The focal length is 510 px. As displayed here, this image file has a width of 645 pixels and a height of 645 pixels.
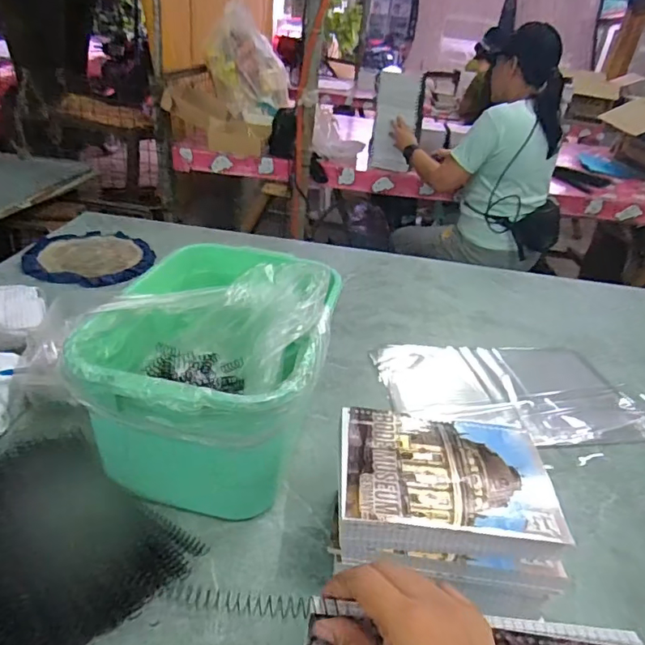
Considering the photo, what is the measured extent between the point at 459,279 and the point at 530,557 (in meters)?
0.814

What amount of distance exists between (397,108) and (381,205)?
2.109ft

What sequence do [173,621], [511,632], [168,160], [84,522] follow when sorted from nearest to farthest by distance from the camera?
[511,632]
[173,621]
[84,522]
[168,160]

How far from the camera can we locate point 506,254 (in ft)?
5.907

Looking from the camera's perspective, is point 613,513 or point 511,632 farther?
point 613,513

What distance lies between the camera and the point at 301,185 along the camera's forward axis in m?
2.116

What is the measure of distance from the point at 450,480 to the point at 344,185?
1787 millimetres

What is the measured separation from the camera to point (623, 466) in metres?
0.717

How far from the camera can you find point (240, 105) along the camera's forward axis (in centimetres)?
252.1

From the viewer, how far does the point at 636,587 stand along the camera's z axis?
0.545 m

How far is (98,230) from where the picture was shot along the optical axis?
4.253 ft

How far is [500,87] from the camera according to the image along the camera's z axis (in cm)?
178.2

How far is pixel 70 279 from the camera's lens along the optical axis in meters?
1.006

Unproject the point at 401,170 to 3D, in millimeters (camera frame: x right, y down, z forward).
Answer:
(327, -629, 2127)

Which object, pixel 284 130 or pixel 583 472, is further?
pixel 284 130

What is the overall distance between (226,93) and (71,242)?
1.779 meters

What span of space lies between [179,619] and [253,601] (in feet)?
0.224

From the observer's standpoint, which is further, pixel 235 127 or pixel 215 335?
pixel 235 127

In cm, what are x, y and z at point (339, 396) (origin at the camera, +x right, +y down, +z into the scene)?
(2.6, 11.0, 76.1)

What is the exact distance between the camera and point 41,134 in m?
2.502

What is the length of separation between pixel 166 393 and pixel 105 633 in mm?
216

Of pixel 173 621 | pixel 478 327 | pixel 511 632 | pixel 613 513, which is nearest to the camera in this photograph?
pixel 511 632

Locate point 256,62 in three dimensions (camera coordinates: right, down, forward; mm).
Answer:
(-336, -1322, 2617)
